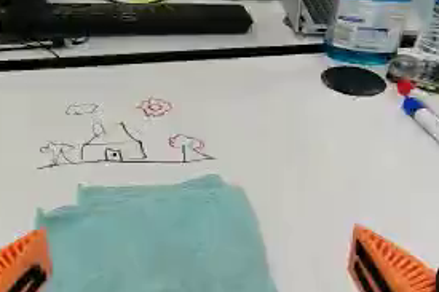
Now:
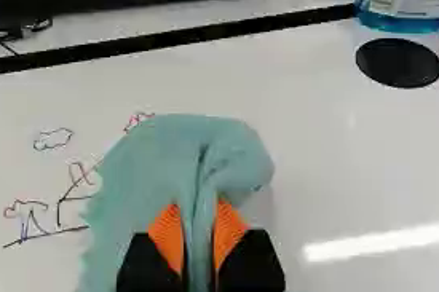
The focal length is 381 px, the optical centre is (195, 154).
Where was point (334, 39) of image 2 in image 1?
[306, 64]
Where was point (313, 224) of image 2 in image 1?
[275, 168]
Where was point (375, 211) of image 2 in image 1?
[323, 164]
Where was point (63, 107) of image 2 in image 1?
[91, 91]
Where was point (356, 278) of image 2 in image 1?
[303, 199]
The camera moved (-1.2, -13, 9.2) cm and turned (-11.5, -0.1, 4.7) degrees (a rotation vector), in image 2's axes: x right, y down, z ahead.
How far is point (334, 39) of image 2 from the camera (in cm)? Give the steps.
Same point in image 1: (306, 64)
Lens distortion: small
Corrected for the turn = (306, 64) rotated by (11.5, 0.1, -4.7) degrees = (303, -32)
Parallax in y = -32 − 39 = -71 px
Pixels from centre = -32 − 154 = -186 px
Depth = (focal length × move down − pixels from centre × move ahead) / parallax = (381 × (-13) − (-186) × 9.2) / (-71) = (-4953 − (-1711.2)) / (-71) = -3241.8 / (-71) = 45.7 cm
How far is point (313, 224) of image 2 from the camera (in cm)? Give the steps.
Same point in image 1: (275, 168)
Lens distortion: small
Corrected for the turn = (275, 168) rotated by (11.5, 0.1, -4.7) degrees = (275, 84)
Parallax in y = 84 − 224 = -140 px
Pixels from centre = 84 − 154 = -70 px
Depth = (focal length × move down − pixels from centre × move ahead) / parallax = (381 × (-13) − (-70) × 9.2) / (-140) = (-4953 − (-644)) / (-140) = -4309 / (-140) = 30.8 cm
